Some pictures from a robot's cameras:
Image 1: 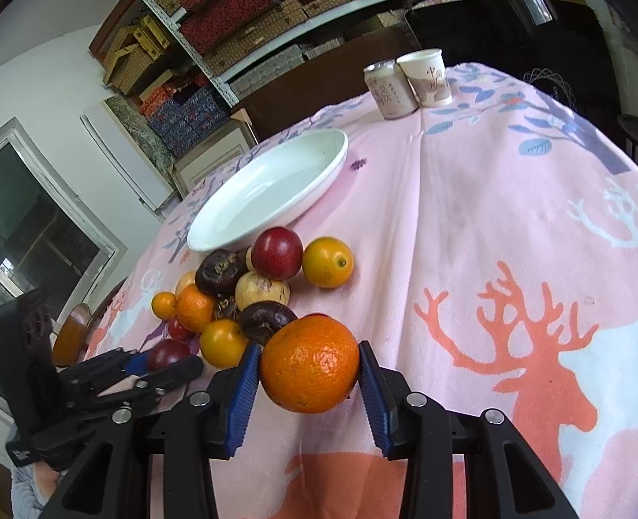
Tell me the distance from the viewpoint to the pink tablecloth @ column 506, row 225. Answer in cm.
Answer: 14.8 cm
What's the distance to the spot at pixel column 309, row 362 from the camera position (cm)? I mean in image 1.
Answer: 10.0 cm
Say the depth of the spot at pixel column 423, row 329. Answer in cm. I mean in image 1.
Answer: 13.8 cm
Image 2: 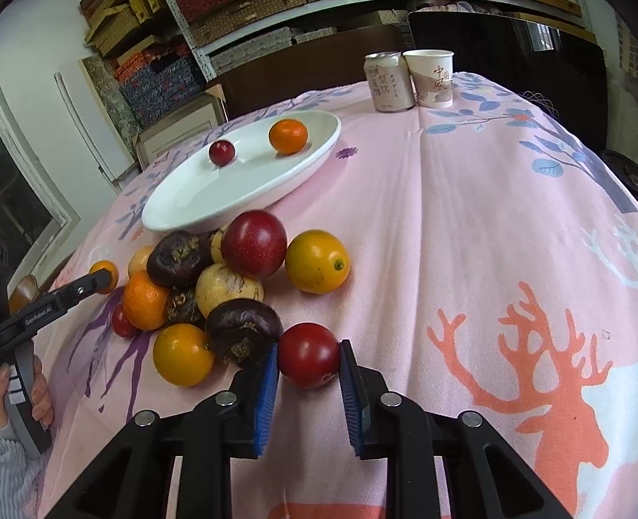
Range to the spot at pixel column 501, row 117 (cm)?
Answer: 24.3 cm
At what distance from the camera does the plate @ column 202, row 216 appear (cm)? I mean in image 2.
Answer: 20.1 cm
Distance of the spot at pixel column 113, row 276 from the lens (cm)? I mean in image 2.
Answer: 21.4 cm
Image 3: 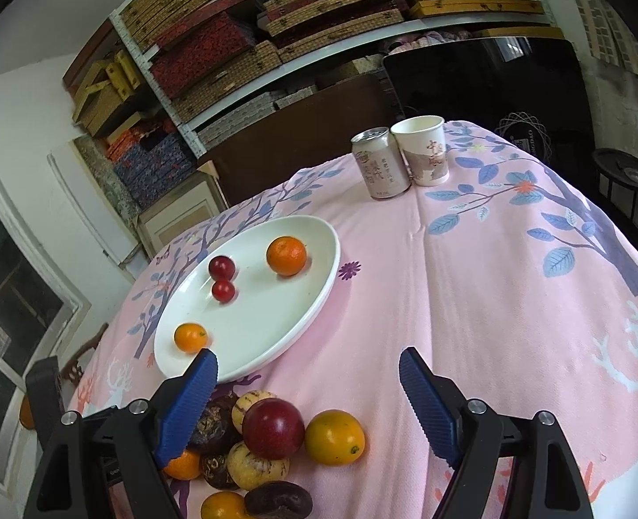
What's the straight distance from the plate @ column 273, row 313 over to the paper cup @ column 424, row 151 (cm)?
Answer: 26.5 cm
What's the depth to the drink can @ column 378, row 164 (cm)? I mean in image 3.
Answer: 33.5 cm
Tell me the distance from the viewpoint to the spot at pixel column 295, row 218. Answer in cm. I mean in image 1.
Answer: 27.4 cm
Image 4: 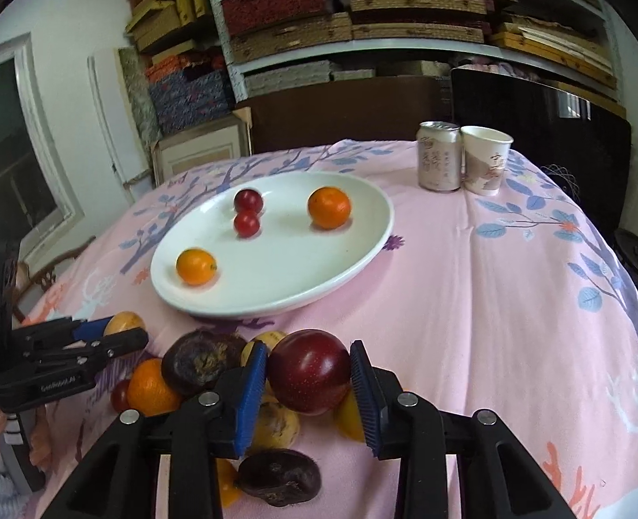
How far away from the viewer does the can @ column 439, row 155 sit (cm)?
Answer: 30.9 cm
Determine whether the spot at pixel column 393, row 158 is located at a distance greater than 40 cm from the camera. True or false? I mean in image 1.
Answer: false
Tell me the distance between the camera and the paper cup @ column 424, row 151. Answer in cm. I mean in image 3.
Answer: 30.4 cm
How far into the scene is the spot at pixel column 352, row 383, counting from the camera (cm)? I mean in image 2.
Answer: 8.5 cm
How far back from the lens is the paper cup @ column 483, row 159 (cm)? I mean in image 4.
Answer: 28.3 cm
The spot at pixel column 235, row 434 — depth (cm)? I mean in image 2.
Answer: 6.0 cm
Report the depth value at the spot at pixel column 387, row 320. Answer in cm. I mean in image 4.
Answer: 19.1 cm
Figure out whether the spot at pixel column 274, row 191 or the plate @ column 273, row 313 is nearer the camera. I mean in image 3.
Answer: the plate @ column 273, row 313
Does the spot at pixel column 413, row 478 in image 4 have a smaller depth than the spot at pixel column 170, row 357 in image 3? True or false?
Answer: true
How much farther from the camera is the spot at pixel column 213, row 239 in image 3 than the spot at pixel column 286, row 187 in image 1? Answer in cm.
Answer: 17.6 cm
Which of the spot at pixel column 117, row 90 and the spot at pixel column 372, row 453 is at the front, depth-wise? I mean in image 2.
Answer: the spot at pixel column 372, row 453
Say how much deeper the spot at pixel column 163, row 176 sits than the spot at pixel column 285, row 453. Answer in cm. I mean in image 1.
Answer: 133.1 cm
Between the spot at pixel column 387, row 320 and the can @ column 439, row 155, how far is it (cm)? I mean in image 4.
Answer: 23.9 cm
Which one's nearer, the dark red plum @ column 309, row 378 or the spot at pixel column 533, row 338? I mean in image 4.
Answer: the dark red plum @ column 309, row 378
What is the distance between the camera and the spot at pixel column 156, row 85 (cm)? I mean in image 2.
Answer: 108.0 cm
